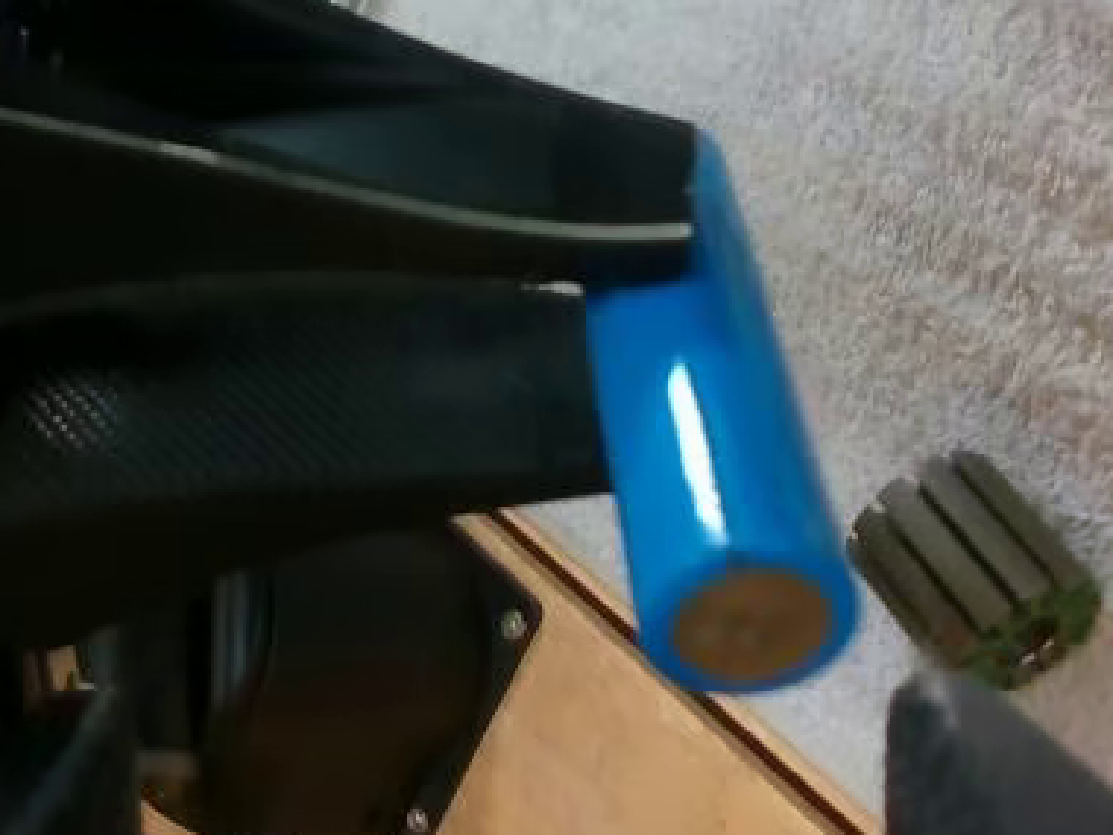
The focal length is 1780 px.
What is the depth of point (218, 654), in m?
0.487
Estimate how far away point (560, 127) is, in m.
0.177
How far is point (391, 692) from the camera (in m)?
0.516
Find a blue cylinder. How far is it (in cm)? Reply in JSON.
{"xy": [727, 525], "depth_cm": 14.4}
